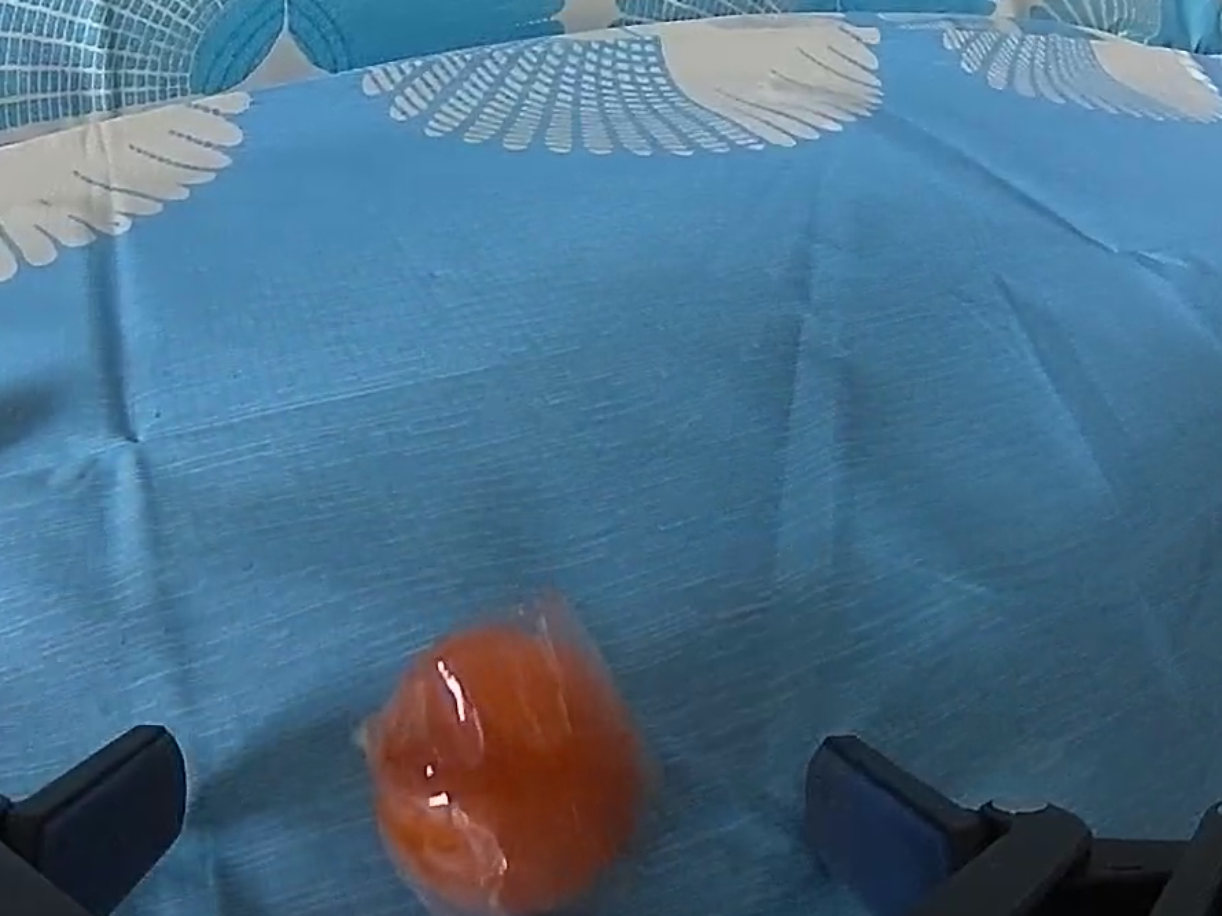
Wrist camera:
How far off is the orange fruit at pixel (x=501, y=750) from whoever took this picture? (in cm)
I'd say 11.6 centimeters.
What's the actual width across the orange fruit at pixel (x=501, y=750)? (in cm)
It's about 3.2 centimeters across.
